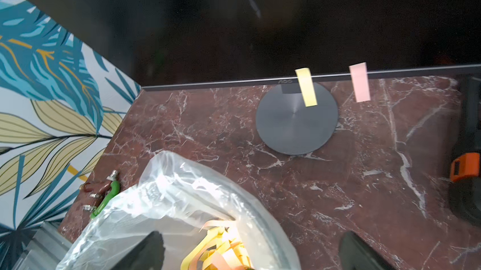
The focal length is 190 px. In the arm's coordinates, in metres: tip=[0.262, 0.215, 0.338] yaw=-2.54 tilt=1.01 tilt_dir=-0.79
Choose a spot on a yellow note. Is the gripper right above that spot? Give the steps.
Yellow note: at (305, 88)
Where the gripper would land: (271, 244)
Gap right in the image ≈ 0.050 m
Gap up in the image ≈ 0.213 m
Image right, in the arm's axes = (cos(yaw), sin(yaw)) = (cos(-2.54), sin(-2.54)) = (-0.824, -0.566)
Image up, in the arm's axes = (-sin(yaw), cos(yaw)) = (0.566, -0.824)
Move = gap right × image right + gap up × image up = 0.050 × (-0.824, -0.566) + 0.213 × (0.566, -0.824) = (0.079, -0.204) m
Goal = tip + move = (0.262, 0.215) + (0.079, -0.204) = (0.341, 0.011) m
Length of the move = √(0.079² + (-0.204)²) = 0.219 m
Lined up (within 0.02 m)? 0.219 ≥ 0.02, so no
